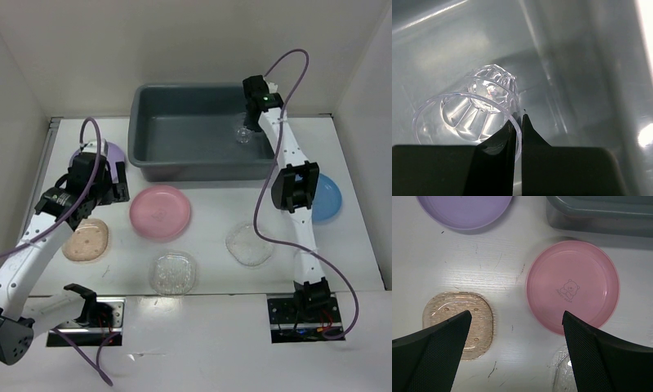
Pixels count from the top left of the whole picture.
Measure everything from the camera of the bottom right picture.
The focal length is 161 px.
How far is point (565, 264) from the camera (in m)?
0.35
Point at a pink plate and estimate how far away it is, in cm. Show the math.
Pixel: (572, 285)
Edge pixels: (527, 295), (618, 277)
Apparent span = √((618 − 527)² + (295 − 277)²) = 93 px
Actual span ≈ 19.6 cm
Distance = focal length × actual span / apparent span = 161 × 19.6 / 93 = 33.9 cm
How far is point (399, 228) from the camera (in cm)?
32.9
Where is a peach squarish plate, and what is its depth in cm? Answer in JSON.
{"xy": [478, 323], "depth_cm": 34.1}
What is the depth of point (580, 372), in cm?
10.4
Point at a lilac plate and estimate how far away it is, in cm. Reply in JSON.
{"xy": [464, 210], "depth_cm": 33.4}
